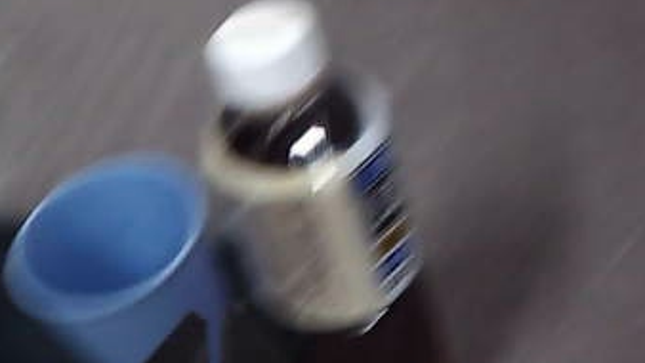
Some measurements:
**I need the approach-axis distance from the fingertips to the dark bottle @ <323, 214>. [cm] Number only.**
13.0

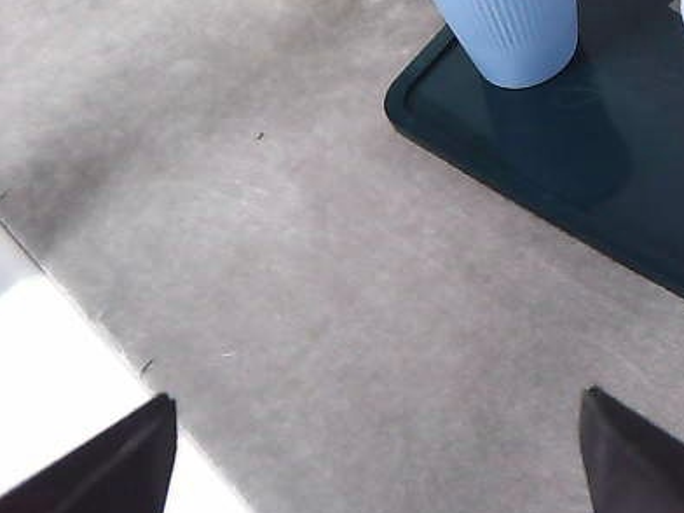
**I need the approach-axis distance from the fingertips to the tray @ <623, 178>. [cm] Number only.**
25.5

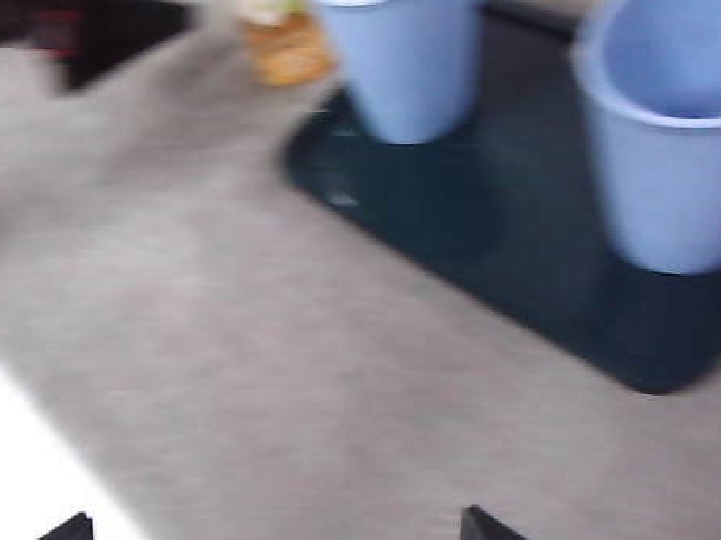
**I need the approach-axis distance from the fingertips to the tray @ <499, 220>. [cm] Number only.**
26.2

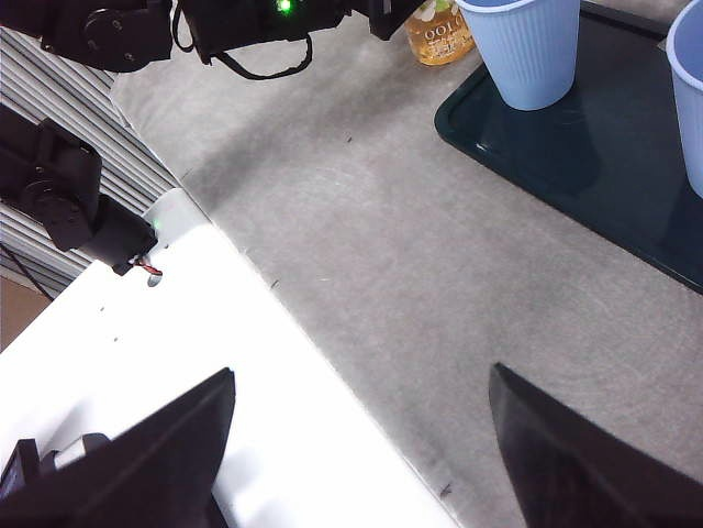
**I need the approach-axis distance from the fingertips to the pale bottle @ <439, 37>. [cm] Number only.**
37.4

